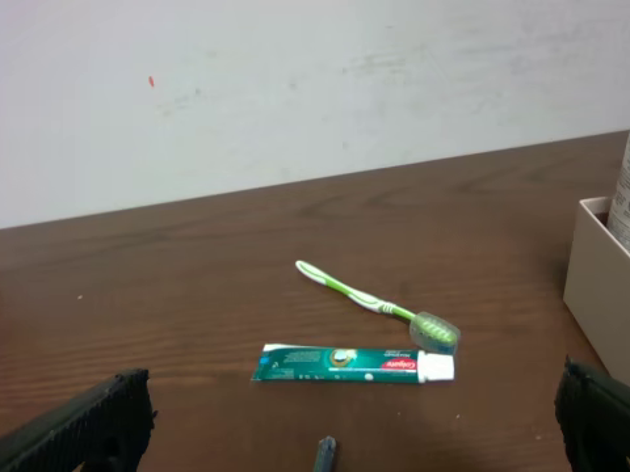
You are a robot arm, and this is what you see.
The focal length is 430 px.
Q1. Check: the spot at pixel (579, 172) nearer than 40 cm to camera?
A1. no

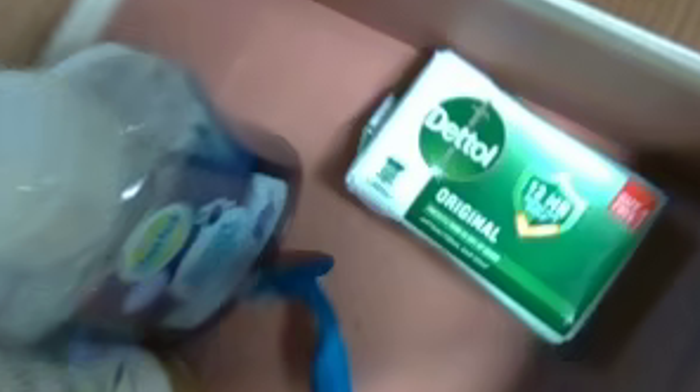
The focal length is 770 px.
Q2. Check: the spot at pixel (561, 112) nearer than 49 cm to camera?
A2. yes

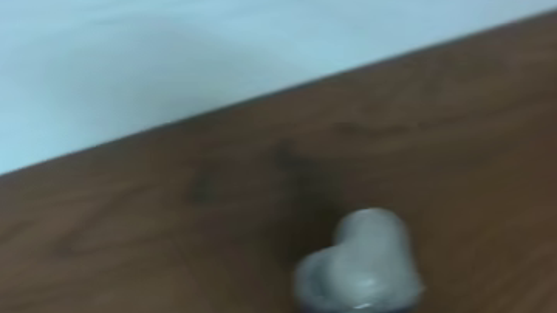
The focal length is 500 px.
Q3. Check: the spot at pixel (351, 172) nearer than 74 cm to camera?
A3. yes

